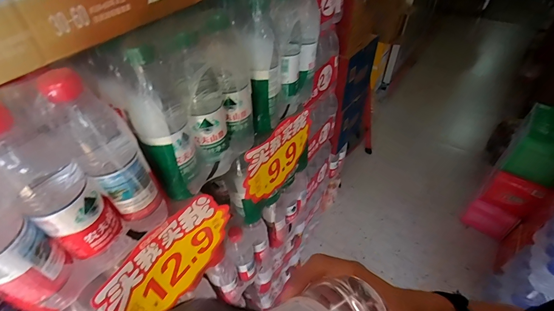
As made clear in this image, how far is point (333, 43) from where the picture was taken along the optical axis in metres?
0.912

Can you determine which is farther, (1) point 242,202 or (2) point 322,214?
(2) point 322,214

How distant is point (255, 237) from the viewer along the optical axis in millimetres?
738

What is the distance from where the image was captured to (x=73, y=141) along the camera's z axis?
28.9 cm

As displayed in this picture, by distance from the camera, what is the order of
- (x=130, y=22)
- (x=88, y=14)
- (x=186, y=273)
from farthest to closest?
(x=186, y=273)
(x=130, y=22)
(x=88, y=14)

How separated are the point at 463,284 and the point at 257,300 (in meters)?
1.093

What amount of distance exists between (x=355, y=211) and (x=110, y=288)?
1.562 metres

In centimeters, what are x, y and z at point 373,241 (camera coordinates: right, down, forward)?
(50.1, 44.4, 155.2)

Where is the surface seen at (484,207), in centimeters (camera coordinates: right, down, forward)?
(105.5, 26.6, 152.6)

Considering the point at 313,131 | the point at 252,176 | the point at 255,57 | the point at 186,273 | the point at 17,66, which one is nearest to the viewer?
the point at 17,66

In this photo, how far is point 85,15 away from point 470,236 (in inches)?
74.07

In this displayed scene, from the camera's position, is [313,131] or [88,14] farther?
[313,131]

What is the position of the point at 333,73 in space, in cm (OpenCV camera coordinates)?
(18.4, -26.9, 98.0)

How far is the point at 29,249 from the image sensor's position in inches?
10.96

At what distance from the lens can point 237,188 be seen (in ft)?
1.882

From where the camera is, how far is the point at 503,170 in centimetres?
137.9

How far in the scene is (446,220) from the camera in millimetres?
1677

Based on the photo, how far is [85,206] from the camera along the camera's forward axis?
305 mm

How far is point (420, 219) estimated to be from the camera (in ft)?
5.513

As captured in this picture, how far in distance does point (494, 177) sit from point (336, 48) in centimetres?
106.2

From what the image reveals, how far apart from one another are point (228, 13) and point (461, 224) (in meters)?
1.718

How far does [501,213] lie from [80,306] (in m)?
1.768

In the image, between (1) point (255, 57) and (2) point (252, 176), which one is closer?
(1) point (255, 57)
